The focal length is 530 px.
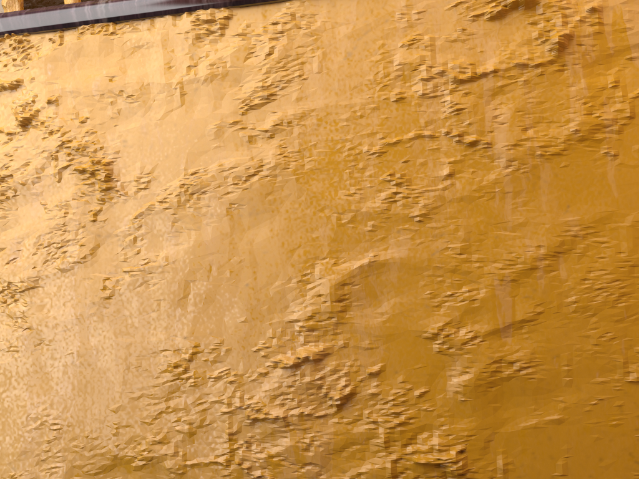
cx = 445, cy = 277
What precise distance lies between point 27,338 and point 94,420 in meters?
0.21

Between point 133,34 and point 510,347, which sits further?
point 133,34

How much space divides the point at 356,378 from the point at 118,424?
1.54ft

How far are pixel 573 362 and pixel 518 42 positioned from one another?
23.2 inches

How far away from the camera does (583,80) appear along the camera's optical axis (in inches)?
37.6

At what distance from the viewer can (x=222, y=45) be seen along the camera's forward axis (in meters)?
1.02

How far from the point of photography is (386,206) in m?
0.98

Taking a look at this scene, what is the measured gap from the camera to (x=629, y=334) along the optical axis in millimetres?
941

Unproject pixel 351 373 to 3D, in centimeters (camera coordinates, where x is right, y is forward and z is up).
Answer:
(-18, 98, -18)

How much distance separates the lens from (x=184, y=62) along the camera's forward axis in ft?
3.36

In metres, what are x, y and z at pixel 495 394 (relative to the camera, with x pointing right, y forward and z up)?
(0.09, 0.96, -0.21)

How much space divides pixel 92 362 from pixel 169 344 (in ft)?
0.53

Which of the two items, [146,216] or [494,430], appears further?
[146,216]

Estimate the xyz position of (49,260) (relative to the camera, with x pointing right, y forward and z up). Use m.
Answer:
(-0.78, 1.04, 0.03)

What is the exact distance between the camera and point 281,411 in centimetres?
98

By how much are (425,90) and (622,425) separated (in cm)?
70

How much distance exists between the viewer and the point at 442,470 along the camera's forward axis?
956 mm

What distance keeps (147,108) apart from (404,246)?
58 cm

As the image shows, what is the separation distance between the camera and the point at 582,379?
37.3 inches

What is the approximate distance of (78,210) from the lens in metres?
1.03

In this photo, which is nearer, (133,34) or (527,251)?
(527,251)
